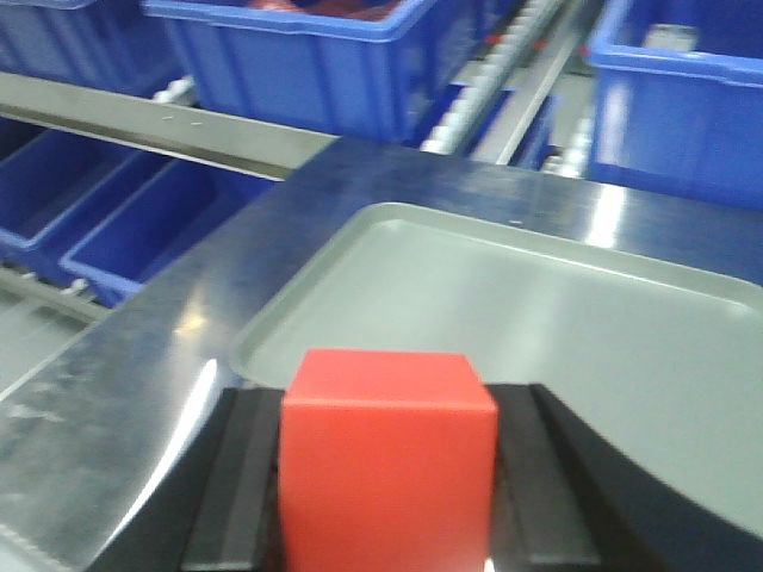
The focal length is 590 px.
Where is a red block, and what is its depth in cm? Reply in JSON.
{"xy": [384, 458], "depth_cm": 8.7}
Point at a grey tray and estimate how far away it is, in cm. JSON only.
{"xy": [572, 310], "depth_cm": 45.4}
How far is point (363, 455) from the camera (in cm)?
8.2
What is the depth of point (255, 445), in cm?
9.3
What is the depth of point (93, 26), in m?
0.87
